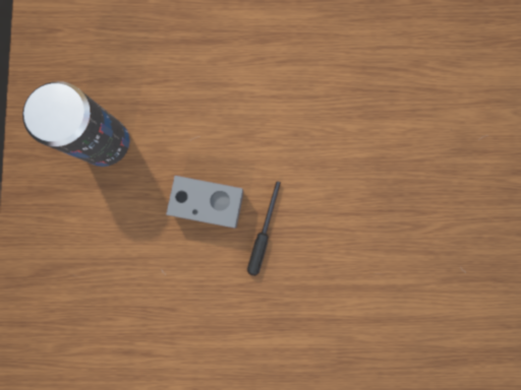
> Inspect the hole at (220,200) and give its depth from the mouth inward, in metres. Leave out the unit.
0.008
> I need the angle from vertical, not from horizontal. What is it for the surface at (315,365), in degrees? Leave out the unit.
90
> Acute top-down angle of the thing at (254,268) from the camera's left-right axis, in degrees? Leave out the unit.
74
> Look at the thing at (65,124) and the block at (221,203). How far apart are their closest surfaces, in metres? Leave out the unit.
0.078
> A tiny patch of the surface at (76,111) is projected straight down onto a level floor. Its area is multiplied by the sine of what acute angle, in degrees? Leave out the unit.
90
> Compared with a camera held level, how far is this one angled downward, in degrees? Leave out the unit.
84
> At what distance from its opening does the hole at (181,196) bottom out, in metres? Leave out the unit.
0.018
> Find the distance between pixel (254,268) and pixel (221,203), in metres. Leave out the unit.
0.090
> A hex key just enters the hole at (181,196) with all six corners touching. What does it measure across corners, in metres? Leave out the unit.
0.015
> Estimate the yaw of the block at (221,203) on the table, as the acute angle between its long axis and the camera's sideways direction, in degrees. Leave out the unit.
11
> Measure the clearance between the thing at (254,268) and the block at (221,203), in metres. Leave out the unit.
0.027
